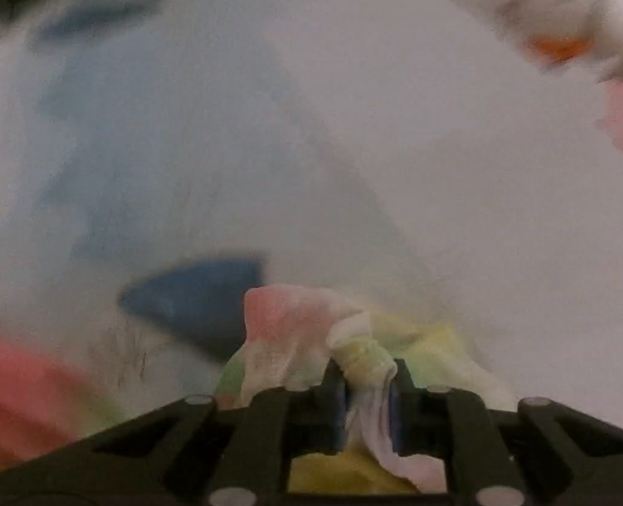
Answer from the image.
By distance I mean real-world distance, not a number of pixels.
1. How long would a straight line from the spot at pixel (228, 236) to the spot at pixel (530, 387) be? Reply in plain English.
That's roughly 212 mm.
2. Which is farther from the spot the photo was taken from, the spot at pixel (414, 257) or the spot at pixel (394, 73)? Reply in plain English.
The spot at pixel (394, 73) is farther.
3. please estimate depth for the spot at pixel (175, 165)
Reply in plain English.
Roughly 327 mm from the viewpoint.
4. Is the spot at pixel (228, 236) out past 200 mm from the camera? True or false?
True.
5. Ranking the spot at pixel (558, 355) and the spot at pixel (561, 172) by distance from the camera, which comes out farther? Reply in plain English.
The spot at pixel (561, 172), it's more distant.
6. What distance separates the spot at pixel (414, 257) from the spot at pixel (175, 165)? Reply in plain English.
roughly 187 mm
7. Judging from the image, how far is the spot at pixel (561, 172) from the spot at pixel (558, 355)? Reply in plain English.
approx 172 mm
